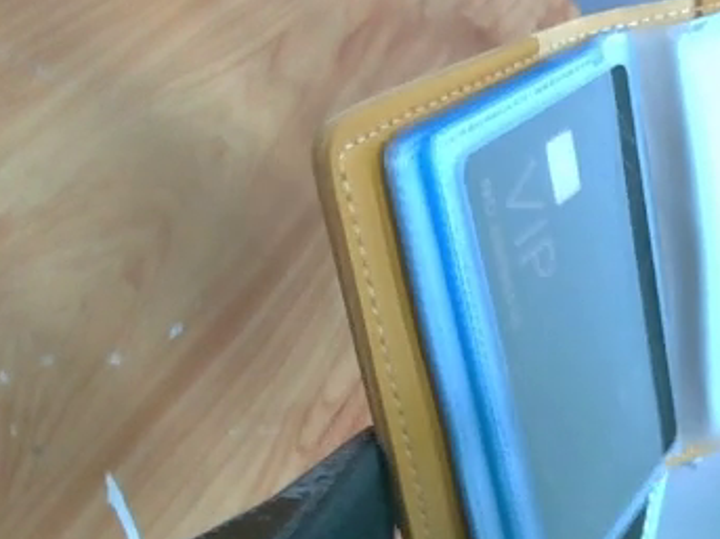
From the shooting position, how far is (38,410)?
11.68 inches

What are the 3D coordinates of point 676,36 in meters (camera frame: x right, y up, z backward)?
(0.057, 0.042, -0.158)

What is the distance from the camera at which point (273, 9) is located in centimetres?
44.7

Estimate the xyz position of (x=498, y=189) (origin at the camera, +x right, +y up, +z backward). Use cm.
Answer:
(2.1, 1.2, -13.5)

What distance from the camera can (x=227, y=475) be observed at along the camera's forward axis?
32.9cm

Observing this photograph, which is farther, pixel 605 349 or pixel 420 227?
pixel 605 349

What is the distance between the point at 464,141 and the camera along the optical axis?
0.129 meters

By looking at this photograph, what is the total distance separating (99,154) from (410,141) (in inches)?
9.60

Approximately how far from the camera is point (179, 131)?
37.9cm

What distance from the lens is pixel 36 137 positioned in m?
0.336

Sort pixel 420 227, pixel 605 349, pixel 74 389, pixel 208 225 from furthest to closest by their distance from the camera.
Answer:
1. pixel 208 225
2. pixel 74 389
3. pixel 605 349
4. pixel 420 227

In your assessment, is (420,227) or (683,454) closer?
(420,227)

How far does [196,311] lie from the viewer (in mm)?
348

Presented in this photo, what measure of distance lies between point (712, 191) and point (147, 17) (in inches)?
10.95

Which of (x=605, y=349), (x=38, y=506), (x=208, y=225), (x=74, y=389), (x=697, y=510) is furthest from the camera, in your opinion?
(x=697, y=510)

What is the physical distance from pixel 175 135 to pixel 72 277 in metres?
0.080

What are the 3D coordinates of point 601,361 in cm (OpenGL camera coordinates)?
(4.4, -1.7, -16.0)

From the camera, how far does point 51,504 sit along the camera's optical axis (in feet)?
0.942

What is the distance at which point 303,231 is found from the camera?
40.1 cm

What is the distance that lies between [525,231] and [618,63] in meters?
0.037

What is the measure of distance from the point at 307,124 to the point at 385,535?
0.320 metres

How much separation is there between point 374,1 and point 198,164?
180 mm

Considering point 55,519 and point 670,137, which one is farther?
point 55,519
